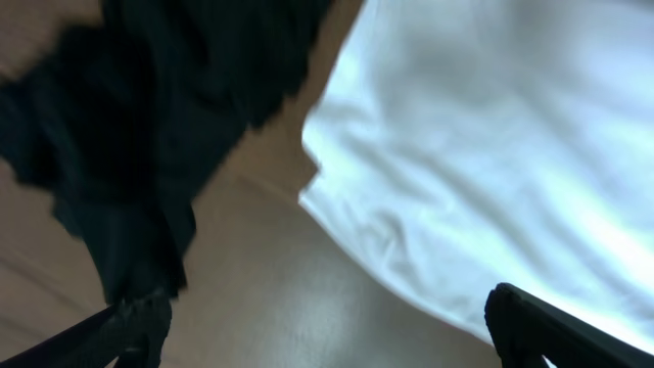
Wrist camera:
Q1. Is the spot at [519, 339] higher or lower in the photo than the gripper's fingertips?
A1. In the photo, the spot at [519, 339] appears lower than the gripper's fingertips.

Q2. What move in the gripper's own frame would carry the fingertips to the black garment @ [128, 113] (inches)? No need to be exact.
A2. 6 inches to the left, 0 inches up and 7 inches forward.

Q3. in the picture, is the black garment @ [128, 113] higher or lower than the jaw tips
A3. The black garment @ [128, 113] is higher in the picture.

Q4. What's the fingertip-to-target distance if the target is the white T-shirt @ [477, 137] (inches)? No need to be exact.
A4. 8 inches in a straight line.

